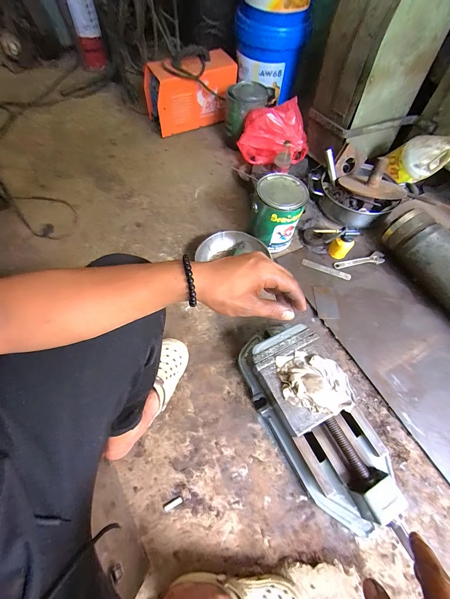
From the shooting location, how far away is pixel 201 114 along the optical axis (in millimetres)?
1277

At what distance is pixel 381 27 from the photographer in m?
0.763

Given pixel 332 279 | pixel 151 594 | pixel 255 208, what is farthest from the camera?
pixel 332 279

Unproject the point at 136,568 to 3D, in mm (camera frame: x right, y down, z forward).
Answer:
(-180, 545, 528)

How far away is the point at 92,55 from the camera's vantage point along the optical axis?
5.200 feet

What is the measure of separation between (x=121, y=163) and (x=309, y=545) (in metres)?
1.511

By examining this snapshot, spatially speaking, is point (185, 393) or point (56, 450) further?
point (185, 393)

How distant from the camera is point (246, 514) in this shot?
1.928 feet

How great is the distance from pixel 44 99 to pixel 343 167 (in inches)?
69.68

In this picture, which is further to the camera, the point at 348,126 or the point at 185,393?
the point at 348,126

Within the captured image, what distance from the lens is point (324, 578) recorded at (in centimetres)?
53.7

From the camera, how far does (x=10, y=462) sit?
10.59 inches

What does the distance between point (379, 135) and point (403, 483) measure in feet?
3.988

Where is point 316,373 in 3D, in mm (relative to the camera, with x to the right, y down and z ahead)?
(215, 174, 612)

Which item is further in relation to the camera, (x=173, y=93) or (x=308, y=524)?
(x=173, y=93)

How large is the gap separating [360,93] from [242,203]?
0.527m

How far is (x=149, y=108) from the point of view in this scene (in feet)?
4.304

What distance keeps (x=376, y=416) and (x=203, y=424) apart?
1.534ft

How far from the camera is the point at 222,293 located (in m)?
0.281

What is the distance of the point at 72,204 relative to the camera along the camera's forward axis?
1.087m

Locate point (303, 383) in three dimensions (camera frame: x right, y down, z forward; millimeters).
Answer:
(178, 189, 589)

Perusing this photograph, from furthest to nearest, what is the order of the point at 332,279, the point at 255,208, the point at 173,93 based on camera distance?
the point at 173,93, the point at 332,279, the point at 255,208

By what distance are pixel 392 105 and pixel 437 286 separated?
715 mm
